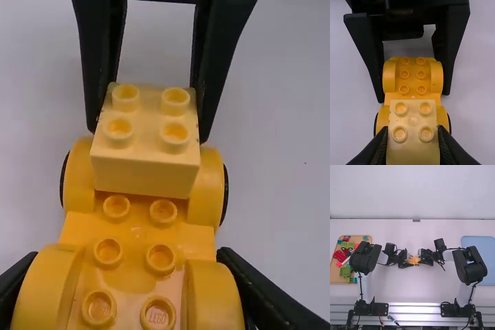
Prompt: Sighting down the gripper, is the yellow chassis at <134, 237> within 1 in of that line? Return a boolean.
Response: true

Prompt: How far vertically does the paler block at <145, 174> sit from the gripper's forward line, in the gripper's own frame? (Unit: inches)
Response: up by 1.4 in

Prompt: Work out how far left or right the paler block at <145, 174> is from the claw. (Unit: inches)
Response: right by 0.2 in

